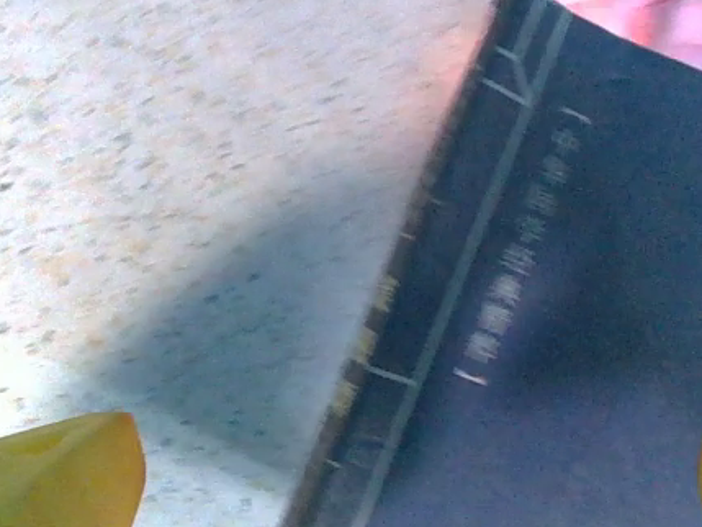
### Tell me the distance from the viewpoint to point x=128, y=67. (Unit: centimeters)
23.3 centimeters.

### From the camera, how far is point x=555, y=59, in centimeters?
10.1 centimeters.

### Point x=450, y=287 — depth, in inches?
4.1 inches.

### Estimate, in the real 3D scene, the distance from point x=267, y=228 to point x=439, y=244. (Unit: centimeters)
16.7 centimeters.

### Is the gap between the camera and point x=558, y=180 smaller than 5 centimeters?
Nope.

